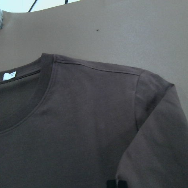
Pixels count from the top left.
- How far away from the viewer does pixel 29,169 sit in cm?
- Approximately 21.9 cm
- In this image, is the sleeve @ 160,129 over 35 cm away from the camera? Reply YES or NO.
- NO
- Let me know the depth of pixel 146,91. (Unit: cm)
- Approximately 23.8 cm
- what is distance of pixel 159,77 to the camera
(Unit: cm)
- Approximately 24.3 cm
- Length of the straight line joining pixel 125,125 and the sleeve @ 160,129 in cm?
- Approximately 4.1 cm
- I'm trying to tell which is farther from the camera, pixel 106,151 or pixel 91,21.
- Pixel 91,21
